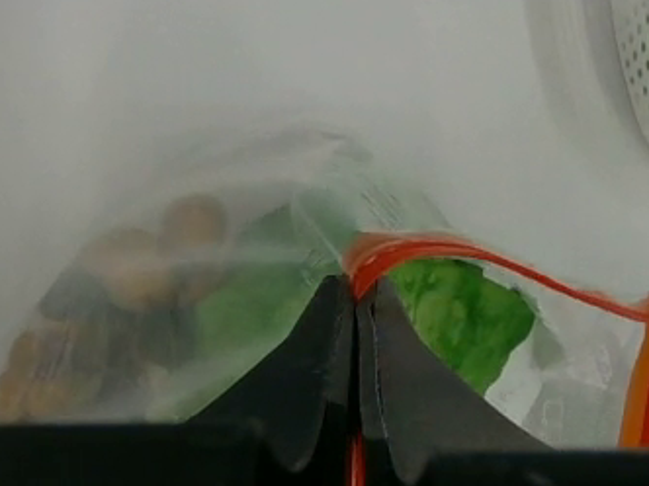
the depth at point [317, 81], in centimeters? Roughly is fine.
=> Close to 42 centimeters.
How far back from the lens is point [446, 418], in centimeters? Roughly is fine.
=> Close to 8 centimeters.
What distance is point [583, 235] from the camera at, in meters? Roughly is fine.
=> It's roughly 0.43 meters from the lens.
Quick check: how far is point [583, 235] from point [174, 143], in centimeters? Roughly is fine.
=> My estimate is 23 centimeters.
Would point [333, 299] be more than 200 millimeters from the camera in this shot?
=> No.
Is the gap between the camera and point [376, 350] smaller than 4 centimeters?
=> No.
